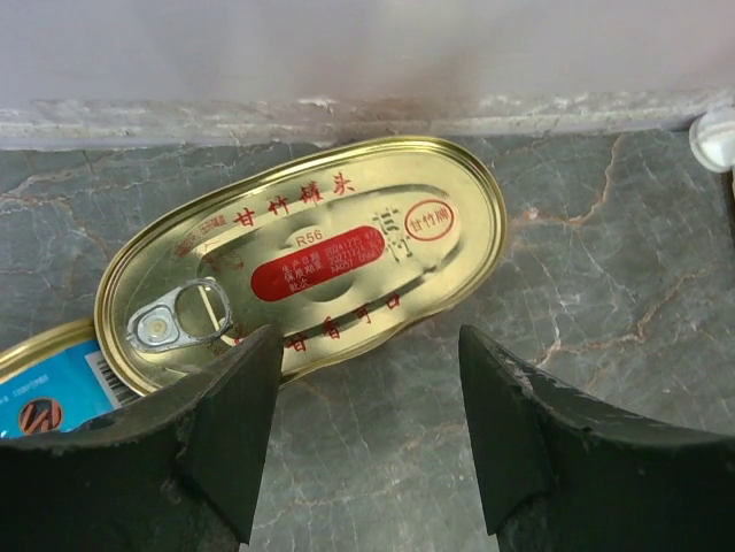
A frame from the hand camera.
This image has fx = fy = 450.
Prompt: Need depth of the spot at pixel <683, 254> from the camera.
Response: ~24.0cm

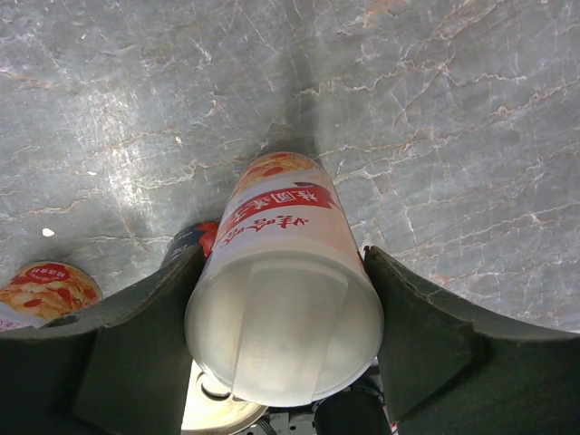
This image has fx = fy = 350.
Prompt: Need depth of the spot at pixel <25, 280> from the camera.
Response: ~22.3cm

